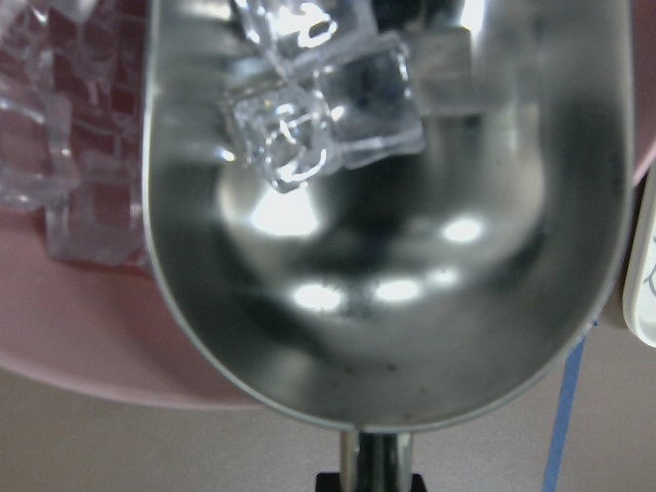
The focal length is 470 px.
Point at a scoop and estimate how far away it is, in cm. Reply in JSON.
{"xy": [387, 299], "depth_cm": 11.5}
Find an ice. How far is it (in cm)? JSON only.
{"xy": [299, 33], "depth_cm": 10.4}
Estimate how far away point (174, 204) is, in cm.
10.4
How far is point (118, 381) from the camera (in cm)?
10.2
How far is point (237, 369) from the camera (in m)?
0.100
